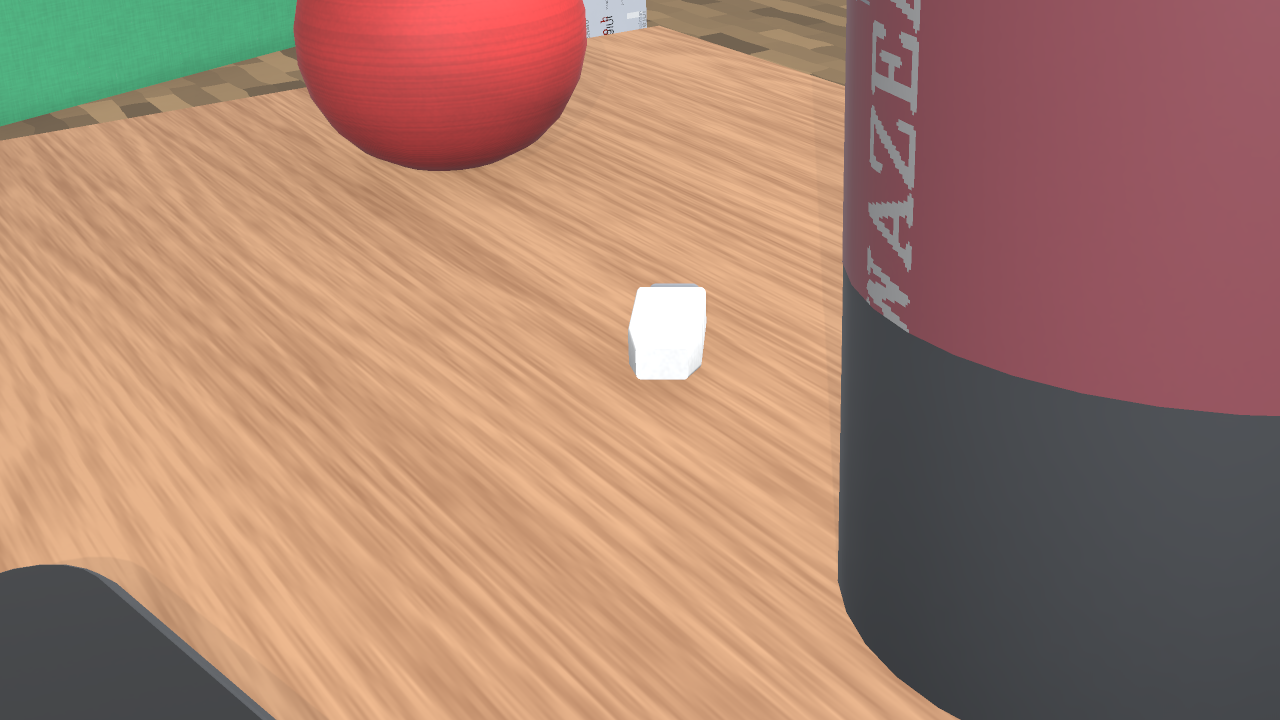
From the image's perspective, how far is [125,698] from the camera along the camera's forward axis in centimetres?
16.1

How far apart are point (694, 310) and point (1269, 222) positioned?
125 mm

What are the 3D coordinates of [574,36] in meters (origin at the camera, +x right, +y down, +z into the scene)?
(-0.013, -0.065, 0.327)

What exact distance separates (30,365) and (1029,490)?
17.0 centimetres

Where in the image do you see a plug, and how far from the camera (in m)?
(667, 331), 0.243 m

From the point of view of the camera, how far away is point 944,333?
0.15m

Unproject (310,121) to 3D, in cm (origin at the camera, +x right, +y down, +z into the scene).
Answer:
(-7.7, -5.6, 38.0)

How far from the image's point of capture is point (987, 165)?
0.14 meters

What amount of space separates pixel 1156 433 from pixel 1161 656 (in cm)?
2.3

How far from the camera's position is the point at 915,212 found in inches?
5.98

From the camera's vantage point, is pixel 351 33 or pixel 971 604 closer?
pixel 971 604

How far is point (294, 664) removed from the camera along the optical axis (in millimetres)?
180

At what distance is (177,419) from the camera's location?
0.779ft

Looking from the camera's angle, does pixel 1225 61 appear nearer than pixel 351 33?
Yes

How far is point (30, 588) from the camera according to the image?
0.18 m

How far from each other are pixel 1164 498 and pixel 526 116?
20.2cm

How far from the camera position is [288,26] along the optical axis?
11.003 ft

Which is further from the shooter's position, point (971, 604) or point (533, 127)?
point (533, 127)
